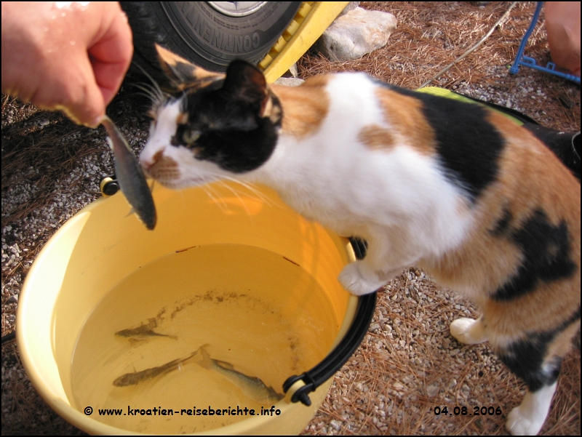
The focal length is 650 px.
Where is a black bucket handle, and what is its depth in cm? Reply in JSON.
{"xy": [343, 347], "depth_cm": 48.9}
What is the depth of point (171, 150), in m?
0.487
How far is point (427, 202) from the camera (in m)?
0.494
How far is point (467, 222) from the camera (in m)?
0.504
